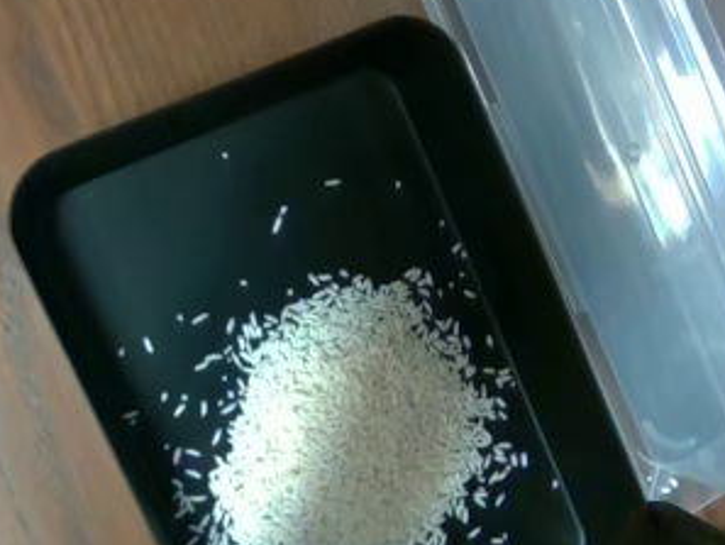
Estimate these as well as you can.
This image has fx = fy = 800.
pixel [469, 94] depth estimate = 32.1cm.
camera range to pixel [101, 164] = 28.8cm.
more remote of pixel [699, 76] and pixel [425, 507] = Pixel [699, 76].
